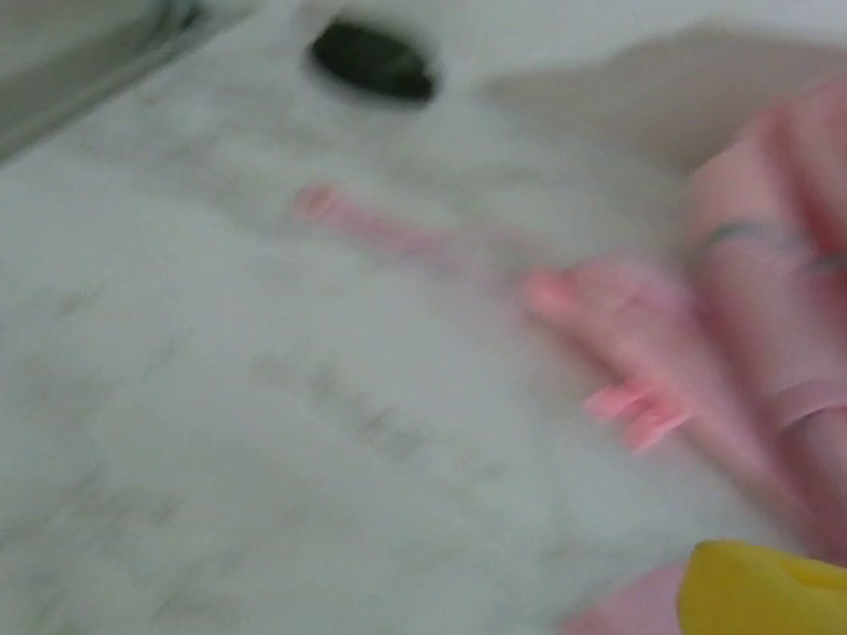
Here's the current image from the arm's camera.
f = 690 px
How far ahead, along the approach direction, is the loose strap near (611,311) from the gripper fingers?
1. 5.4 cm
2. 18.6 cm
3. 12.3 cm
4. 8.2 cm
2
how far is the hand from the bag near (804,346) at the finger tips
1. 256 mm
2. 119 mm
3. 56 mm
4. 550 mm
1
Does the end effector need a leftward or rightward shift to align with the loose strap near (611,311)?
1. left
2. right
2
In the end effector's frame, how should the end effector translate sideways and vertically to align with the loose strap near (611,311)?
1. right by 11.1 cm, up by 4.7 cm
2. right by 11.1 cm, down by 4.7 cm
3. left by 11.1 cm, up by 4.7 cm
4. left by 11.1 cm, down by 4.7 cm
2
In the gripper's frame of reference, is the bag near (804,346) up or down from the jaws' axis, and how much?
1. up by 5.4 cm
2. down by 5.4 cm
2
